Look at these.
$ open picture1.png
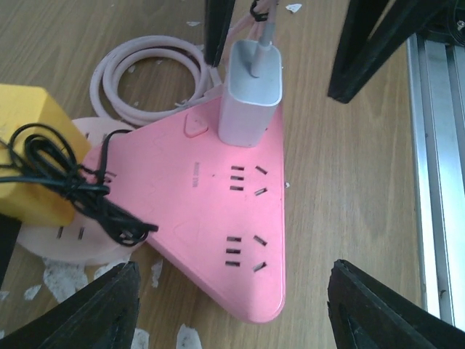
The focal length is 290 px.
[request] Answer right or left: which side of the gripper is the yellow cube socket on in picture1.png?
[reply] left
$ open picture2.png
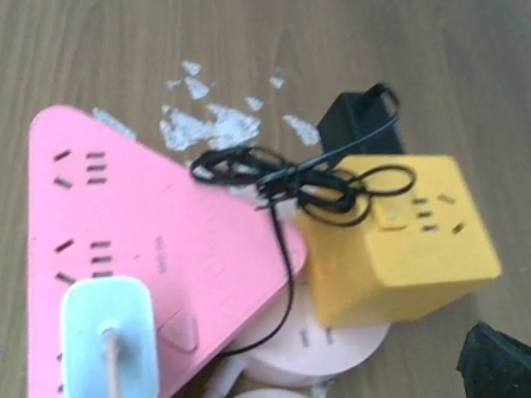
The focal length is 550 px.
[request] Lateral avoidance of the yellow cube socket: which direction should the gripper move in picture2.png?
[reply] left
